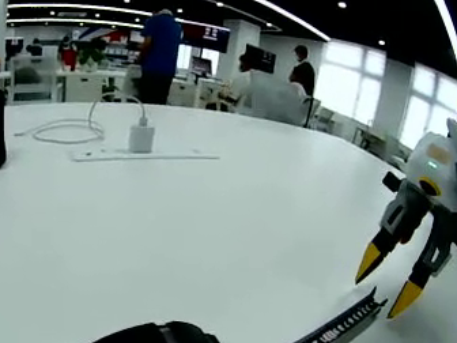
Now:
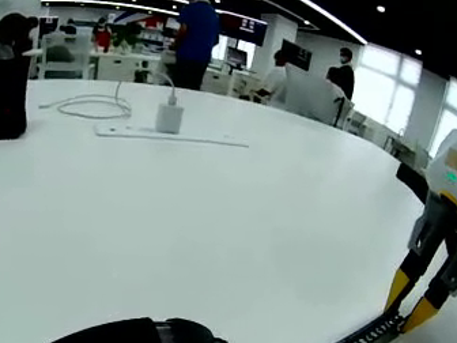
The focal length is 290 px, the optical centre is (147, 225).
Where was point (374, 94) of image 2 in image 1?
[340, 89]
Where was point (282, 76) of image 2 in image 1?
[246, 83]
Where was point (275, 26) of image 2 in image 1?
[238, 31]
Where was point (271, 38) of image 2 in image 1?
[234, 44]
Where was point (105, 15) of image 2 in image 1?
[69, 33]
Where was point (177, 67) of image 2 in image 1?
[143, 81]
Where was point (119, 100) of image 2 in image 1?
[91, 122]
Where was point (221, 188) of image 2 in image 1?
[196, 203]
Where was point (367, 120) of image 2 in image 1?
[335, 115]
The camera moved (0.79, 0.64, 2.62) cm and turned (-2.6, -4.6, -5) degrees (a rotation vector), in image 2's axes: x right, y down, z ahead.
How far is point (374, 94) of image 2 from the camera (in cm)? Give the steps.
Same point in image 1: (340, 89)
Lens distortion: too large to triangulate
Estimated depth ≈ 374.6 cm
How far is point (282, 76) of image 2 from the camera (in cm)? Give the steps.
Same point in image 1: (246, 83)
Lens distortion: too large to triangulate
Estimated depth ≈ 138.0 cm
